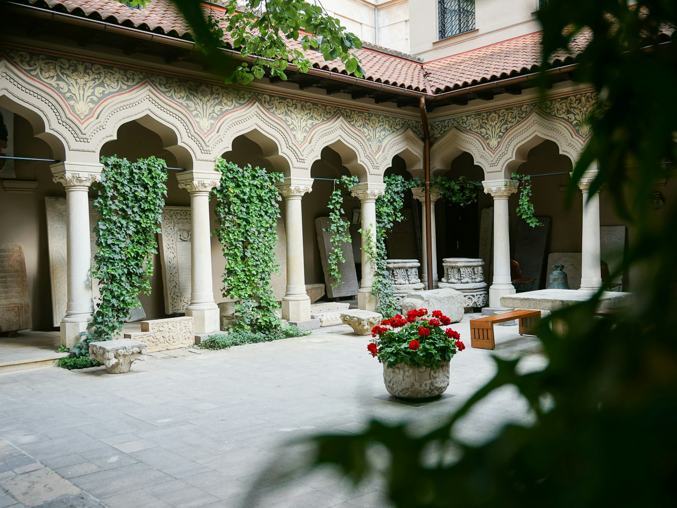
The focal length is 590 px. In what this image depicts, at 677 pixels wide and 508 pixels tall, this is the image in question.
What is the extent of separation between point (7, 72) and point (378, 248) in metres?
7.22

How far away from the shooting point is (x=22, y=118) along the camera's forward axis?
11.0 meters

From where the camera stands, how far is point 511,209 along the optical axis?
15812 mm

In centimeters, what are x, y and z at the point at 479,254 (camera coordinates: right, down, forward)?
(377, 3, 1582)

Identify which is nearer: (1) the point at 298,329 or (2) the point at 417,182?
(1) the point at 298,329

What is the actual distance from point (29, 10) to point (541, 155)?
1193 centimetres

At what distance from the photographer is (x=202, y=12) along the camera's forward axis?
0.38m

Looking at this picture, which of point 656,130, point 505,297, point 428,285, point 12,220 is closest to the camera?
point 656,130

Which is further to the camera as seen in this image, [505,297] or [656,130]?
[505,297]

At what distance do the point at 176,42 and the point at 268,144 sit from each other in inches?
115

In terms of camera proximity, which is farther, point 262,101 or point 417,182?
point 417,182

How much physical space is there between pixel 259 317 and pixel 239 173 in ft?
8.44

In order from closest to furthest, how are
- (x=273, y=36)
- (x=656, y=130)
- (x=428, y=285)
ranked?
1. (x=656, y=130)
2. (x=273, y=36)
3. (x=428, y=285)

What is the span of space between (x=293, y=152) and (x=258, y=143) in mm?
682

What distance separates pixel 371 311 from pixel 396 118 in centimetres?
427

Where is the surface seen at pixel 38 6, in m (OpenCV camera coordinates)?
(-3.79, -3.13, 7.50)

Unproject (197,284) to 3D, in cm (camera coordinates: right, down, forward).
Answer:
(-242, 52, 1016)

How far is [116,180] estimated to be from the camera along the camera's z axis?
29.7 feet

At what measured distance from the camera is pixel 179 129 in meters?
9.79

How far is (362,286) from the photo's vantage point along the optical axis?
12.5 metres

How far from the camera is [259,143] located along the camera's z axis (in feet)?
36.8

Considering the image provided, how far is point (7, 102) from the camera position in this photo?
8.20m

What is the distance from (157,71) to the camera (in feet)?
31.0
